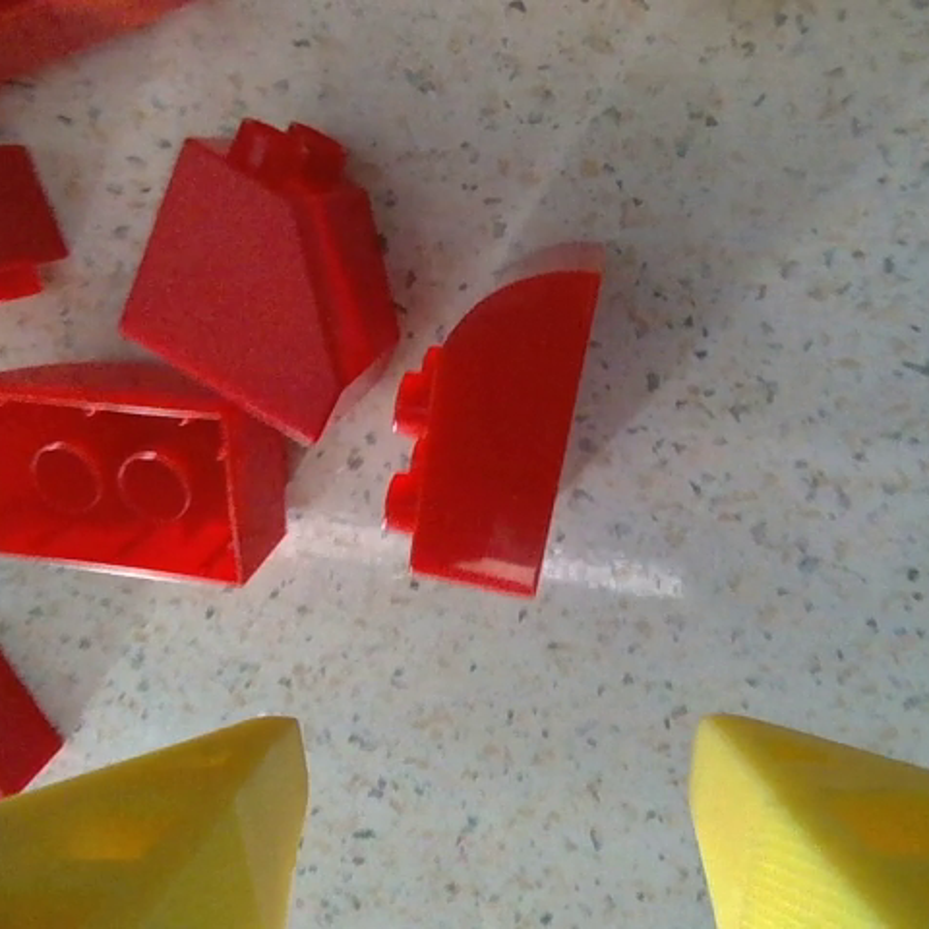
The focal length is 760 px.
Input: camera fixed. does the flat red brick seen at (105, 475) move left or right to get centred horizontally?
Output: right
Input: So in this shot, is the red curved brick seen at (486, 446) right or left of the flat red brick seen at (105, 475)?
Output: right
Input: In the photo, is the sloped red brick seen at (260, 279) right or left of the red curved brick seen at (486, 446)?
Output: left
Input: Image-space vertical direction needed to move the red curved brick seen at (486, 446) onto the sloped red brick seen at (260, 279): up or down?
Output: up
